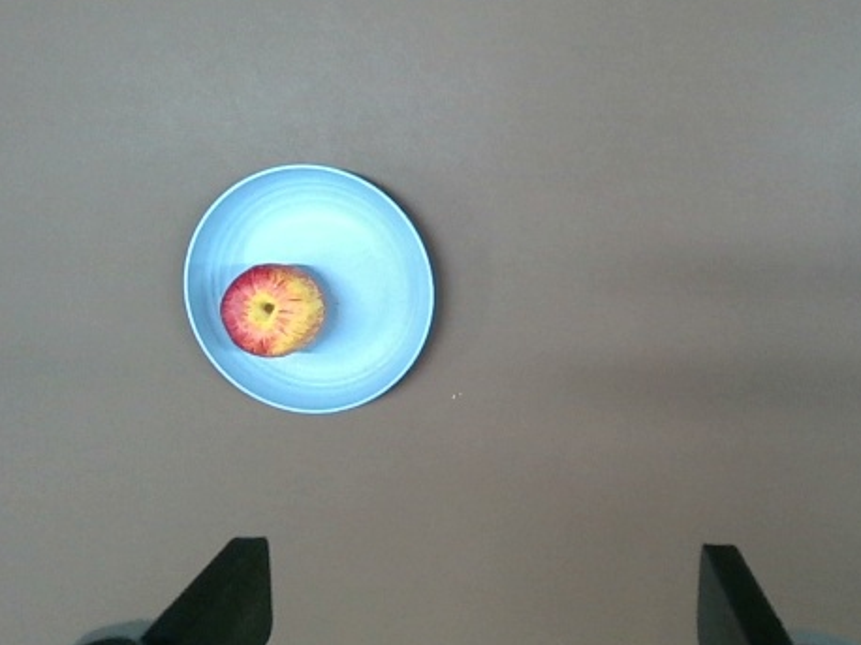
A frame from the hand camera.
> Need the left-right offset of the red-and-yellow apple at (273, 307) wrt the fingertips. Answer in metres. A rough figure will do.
Roughly 0.18 metres to the left for the red-and-yellow apple at (273, 307).
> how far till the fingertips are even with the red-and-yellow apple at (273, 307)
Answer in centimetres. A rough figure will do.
About 38 centimetres.
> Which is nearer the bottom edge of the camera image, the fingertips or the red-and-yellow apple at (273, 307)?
The fingertips are closer to the bottom edge than the red-and-yellow apple at (273, 307).
